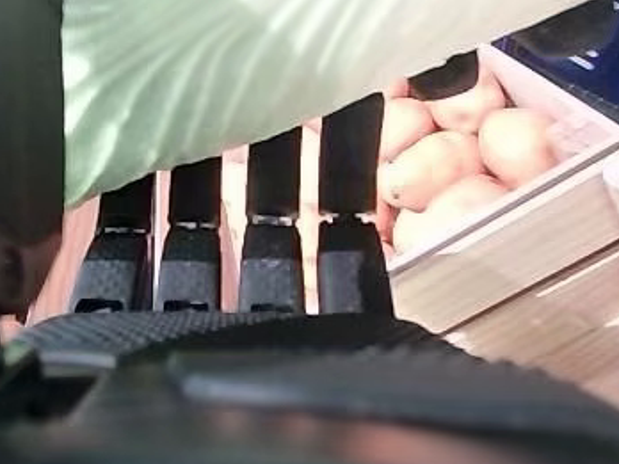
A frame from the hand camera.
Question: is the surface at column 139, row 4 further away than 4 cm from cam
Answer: yes

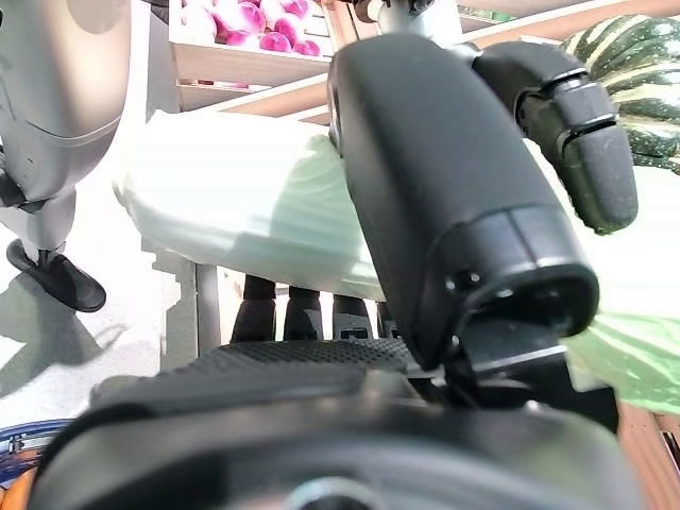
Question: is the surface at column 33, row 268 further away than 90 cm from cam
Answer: no

